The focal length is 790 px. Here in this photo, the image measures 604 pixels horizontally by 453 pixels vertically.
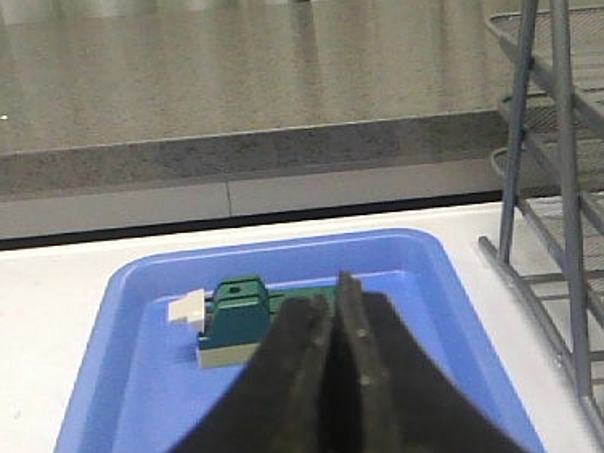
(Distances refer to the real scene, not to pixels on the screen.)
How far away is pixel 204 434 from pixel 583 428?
1.452 ft

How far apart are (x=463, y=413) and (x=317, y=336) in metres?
0.03

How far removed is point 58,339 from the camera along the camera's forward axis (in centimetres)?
60.9

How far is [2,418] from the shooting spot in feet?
1.75

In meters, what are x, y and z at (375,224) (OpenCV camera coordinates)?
(0.068, -0.002, 0.732)

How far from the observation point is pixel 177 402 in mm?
525

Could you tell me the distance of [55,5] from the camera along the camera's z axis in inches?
49.62

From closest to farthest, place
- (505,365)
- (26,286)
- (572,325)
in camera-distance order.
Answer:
(572,325) → (505,365) → (26,286)

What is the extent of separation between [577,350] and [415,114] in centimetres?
31.3

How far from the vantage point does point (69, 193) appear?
2.403 ft

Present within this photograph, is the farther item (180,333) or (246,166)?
(246,166)

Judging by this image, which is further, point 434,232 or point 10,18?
point 10,18

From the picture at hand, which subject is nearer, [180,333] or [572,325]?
[572,325]

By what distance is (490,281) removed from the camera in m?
0.63

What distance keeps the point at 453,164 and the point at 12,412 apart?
0.43m

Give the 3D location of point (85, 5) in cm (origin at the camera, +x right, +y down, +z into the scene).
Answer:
(-34.7, -35.5, 126.0)

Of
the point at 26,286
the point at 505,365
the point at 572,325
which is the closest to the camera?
the point at 572,325

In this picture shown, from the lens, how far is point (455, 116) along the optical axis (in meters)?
0.72

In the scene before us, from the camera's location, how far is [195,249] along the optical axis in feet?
2.13

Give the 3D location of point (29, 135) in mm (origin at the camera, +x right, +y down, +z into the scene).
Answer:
(-257, -86, 753)

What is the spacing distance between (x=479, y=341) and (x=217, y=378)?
0.578 feet

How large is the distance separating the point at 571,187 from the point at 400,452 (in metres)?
0.40

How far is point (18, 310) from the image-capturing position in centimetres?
65.2
